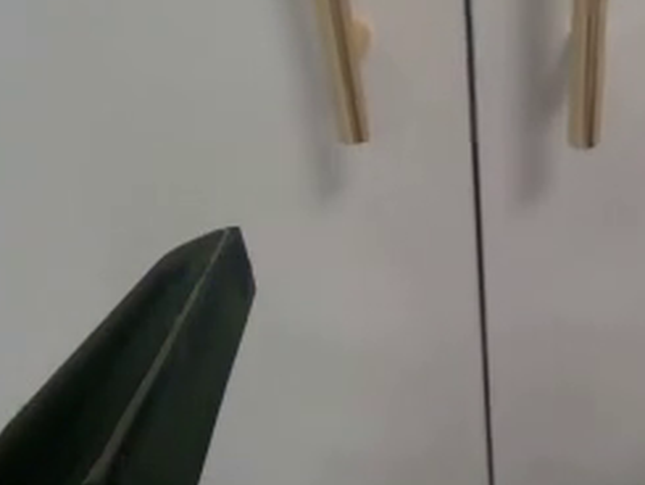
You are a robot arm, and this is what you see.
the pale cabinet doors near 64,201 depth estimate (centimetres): 35.2
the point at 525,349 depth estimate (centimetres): 36.8
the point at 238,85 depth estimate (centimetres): 30.1
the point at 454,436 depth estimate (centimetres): 42.2
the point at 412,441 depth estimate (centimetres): 43.0
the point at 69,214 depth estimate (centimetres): 35.5
